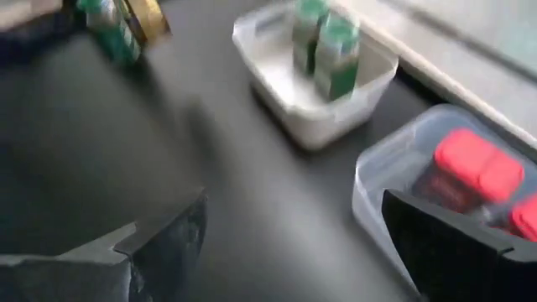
From the camera's view, the hand is located, with respect to the white bin at column 317, row 120, on the left.
the on-screen vertical direction for getting the white bin at column 317, row 120 to the green-lidded jar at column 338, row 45 is up
Relative to the gripper, the green-lidded jar is on the right.
